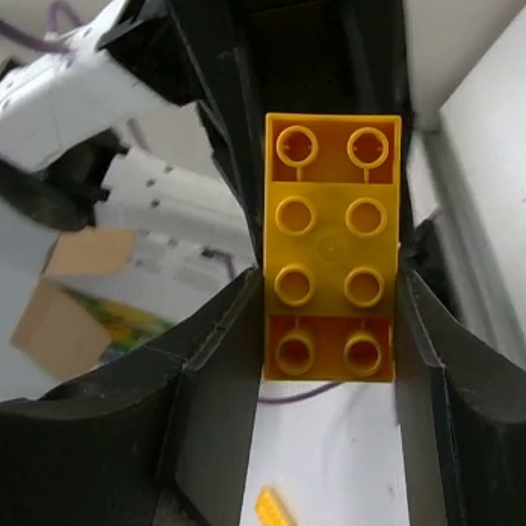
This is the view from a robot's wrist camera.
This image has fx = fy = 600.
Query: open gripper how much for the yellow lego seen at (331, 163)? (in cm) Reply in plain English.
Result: Close to 3.0 centimetres.
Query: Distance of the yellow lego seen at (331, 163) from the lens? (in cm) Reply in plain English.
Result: I'd say 13.8 centimetres.
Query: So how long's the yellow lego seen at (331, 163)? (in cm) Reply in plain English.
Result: Roughly 6.1 centimetres at its longest.
